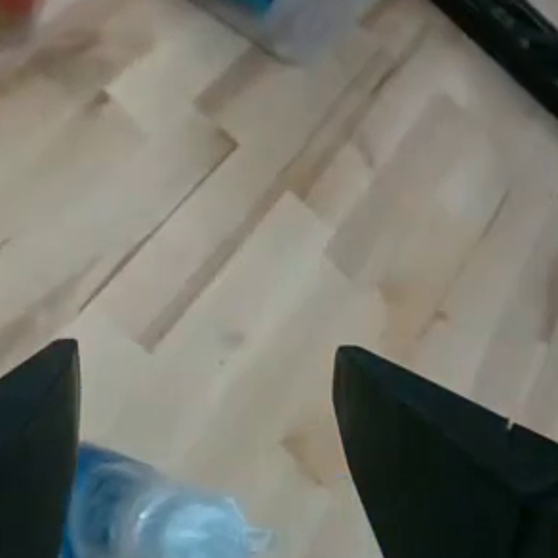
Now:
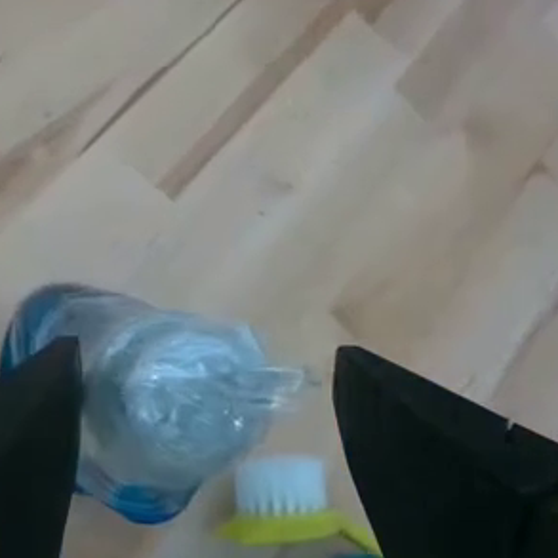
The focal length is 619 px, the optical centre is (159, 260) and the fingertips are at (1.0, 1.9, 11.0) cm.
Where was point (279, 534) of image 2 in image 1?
out of view
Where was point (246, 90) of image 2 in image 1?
[208, 258]
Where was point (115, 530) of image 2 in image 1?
out of view
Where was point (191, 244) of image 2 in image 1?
[166, 390]
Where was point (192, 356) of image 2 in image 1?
[199, 522]
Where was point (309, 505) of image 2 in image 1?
out of view
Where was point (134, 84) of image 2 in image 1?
[118, 256]
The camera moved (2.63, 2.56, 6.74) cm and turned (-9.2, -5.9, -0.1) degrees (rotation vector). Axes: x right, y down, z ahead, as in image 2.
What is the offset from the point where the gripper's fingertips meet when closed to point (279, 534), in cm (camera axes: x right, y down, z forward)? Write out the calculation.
Same point in image 1: out of view, so can't triangulate
Depth by eye ≈ 25.4 cm
Right of the camera = (x - centre x) · depth / focal length = (279 - 159) · 25.4 / 619 = 4.9 cm
Down from the camera = (y - centre y) · depth / focal length = (534 - 260) · 25.4 / 619 = 11.2 cm
Offset = (right, down, depth) - fingertips = (4.9, 11.2, 25.4) - (1.0, 1.9, 11.0) = (3.9, 9.3, 14.4) cm
If I closed now, would that point be between the fingertips? no
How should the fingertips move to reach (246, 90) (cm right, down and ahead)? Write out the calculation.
Same point in image 1: (208, 258)
Lens distortion: small
With the camera's turn undone = (208, 258) rotated by (9.2, 5.9, 0.1) degrees = (274, 157)
Shift in y = 157 - 90 = 67 px
Pixels from centre = 157 - 260 = -103 px
Depth = (focal length · move down - pixels from centre · move ahead) / shift = (619 · 2.56 - (-103) · 6.74) / 67 = (1584.64 - (-694.22)) / 67 = 2278.86 / 67 = 34.0 cm
Right of the camera = (x - centre x) · depth / focal length = (246 - 159) · 34.0 / 619 = 4.8 cm
Down from the camera = (y - centre y) · depth / focal length = (90 - 260) · 34.0 / 619 = -9.3 cm
Offset = (right, down, depth) - fingertips = (4.8, -9.3, 34.0) - (1.0, 1.9, 11.0) = (3.8, -11.2, 23.0) cm
If I closed now, would that point be between the fingertips? no
